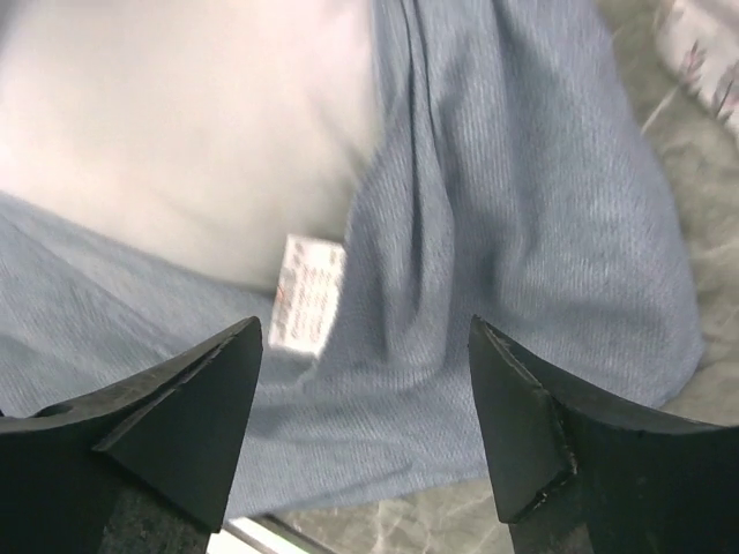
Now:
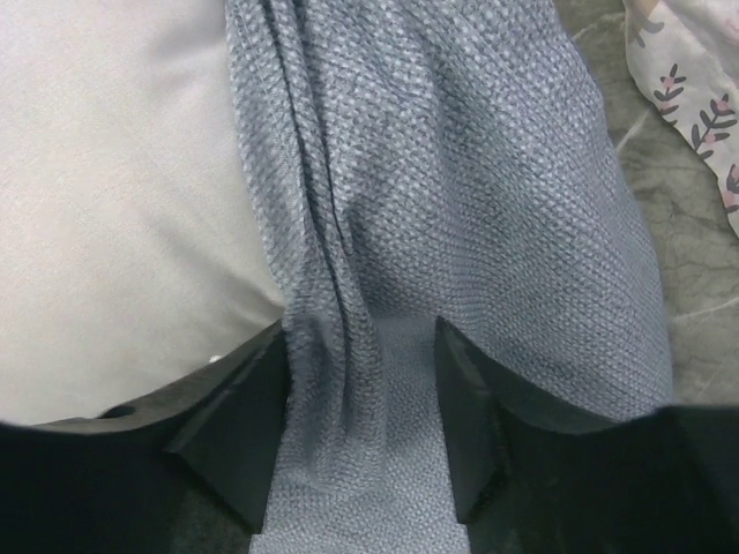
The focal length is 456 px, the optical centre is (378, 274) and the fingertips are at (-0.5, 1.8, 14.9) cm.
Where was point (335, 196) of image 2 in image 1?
[431, 92]
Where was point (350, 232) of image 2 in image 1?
[441, 129]
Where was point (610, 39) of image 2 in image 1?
[642, 35]
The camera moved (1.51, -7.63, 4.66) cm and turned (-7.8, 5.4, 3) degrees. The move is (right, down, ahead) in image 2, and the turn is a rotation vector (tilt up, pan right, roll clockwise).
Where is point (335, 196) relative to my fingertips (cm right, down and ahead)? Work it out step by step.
Match in image 1: (431, 92)
Lens distortion: small
Corrected for the turn = (431, 92) rotated by (7.8, -5.4, -3) degrees = (378, 15)
Parallax in y = 15 - 196 = -181 px
Pixels from centre = 15 - 274 = -259 px
Depth = (focal length * move down - pixels from centre * move ahead) / parallax = (456 * (-7.63) - (-259) * 4.66) / (-181) = (-3479.28 - (-1206.94)) / (-181) = -2272.34 / (-181) = 12.6 cm
Right of the camera = (x - centre x) * depth / focal length = (335 - 378) * 12.6 / 456 = -1.2 cm
Down from the camera = (y - centre y) * depth / focal length = (196 - 274) * 12.6 / 456 = -2.2 cm
From the fingertips = (right, down, depth) - fingertips = (-1.2, -2.2, 12.6) - (-0.5, 1.8, 14.9) = (-0.7, -4.0, -2.3) cm
Would closing now pinch that exact spot? no
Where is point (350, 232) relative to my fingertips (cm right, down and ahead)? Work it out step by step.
Match in image 1: (441, 129)
Lens distortion: small
Corrected for the turn = (441, 129) rotated by (7.8, -5.4, -3) degrees = (390, 56)
Parallax in y = 56 - 232 = -176 px
Pixels from centre = 56 - 274 = -218 px
Depth = (focal length * move down - pixels from centre * move ahead) / parallax = (456 * (-7.63) - (-218) * 4.66) / (-176) = (-3479.28 - (-1015.88)) / (-176) = -2463.4 / (-176) = 14.0 cm
Right of the camera = (x - centre x) * depth / focal length = (350 - 378) * 14.0 / 456 = -0.9 cm
Down from the camera = (y - centre y) * depth / focal length = (232 - 274) * 14.0 / 456 = -1.3 cm
From the fingertips = (right, down, depth) - fingertips = (-0.9, -1.3, 14.0) - (-0.5, 1.8, 14.9) = (-0.4, -3.1, -0.9) cm
Would closing now pinch that exact spot? no
